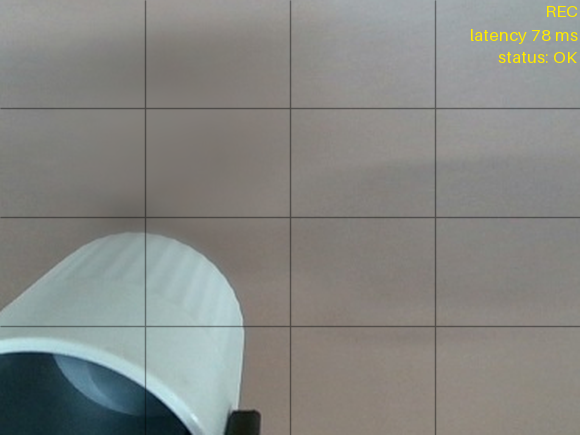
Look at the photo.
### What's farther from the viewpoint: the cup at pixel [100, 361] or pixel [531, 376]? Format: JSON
{"answer": "pixel [531, 376]"}

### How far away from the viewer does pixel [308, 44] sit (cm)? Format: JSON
{"answer_cm": 29.8}

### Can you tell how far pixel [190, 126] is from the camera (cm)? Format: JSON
{"answer_cm": 31.5}

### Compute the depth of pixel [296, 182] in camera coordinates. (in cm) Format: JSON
{"answer_cm": 32.1}

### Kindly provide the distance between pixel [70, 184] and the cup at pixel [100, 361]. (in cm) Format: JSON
{"answer_cm": 21.9}

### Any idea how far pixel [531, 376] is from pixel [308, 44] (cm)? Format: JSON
{"answer_cm": 22.7}

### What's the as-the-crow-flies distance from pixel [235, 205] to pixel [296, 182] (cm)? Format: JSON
{"answer_cm": 3.6}

